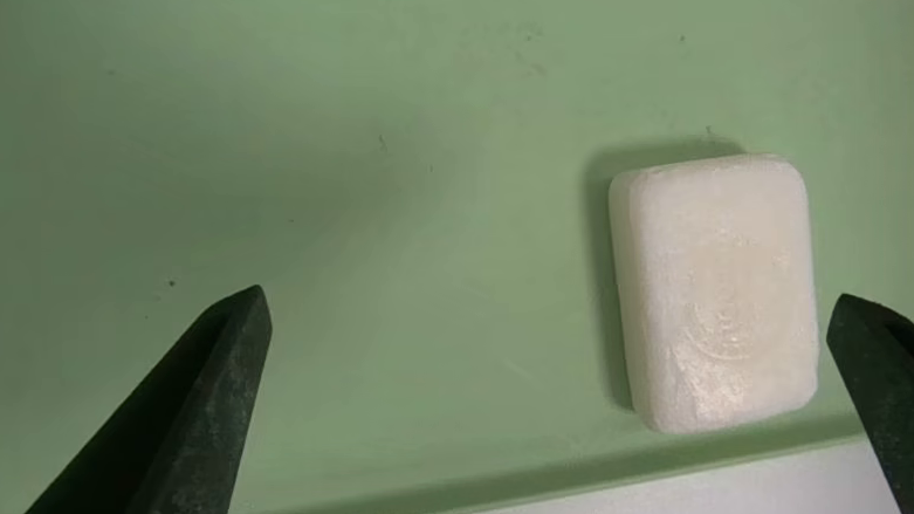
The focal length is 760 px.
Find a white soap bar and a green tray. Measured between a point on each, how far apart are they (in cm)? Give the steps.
White soap bar: pixel (710, 239), depth ≈ 23.5 cm
Green tray: pixel (139, 110), depth ≈ 22.6 cm
Gap in the image plane ≈ 17.8 cm
Depth gap = 23.5 − 22.6 = 0.9 cm
Total distance = √(gap in the image plane² + depth gap²) = √(17.8² + 0.9²) = 17.8 cm
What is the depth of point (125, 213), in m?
0.23
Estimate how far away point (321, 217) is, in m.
0.24
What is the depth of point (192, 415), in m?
0.09
